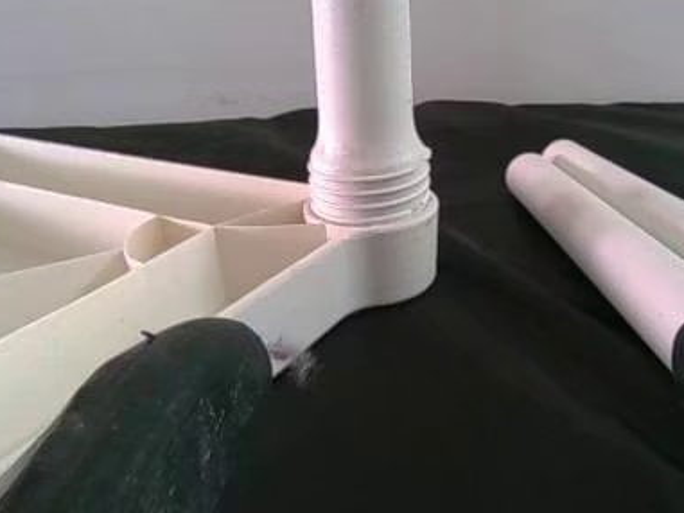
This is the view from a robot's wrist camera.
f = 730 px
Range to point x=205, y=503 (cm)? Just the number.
7.8

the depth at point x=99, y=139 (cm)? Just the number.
52.0

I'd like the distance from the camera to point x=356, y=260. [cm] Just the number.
27.0

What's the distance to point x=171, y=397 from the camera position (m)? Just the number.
0.076

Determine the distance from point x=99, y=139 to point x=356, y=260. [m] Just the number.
0.313

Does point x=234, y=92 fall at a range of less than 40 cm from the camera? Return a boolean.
false

